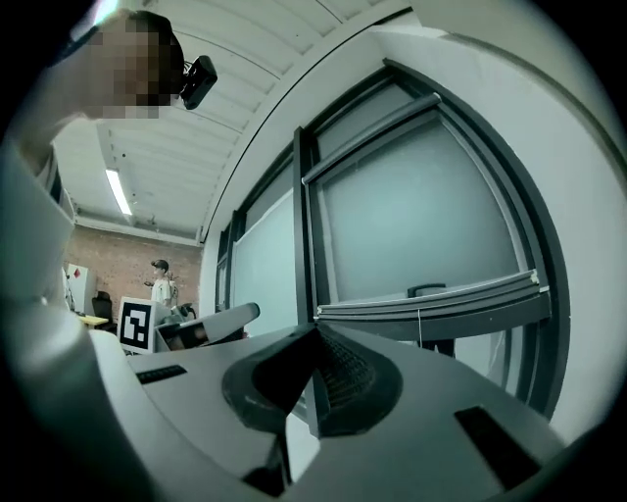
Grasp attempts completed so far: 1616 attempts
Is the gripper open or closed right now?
It looks closed.
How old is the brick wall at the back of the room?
The photo can't show how old the brick wall is.
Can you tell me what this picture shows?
A fisheye view over a pale gripper with dark fingers shows a room with large dark-framed windows, a brick wall, a black-and-white square marker, a person close by at the upper left and another standing in the background.
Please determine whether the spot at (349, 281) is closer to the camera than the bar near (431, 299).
No
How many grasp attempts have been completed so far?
1616 attempts
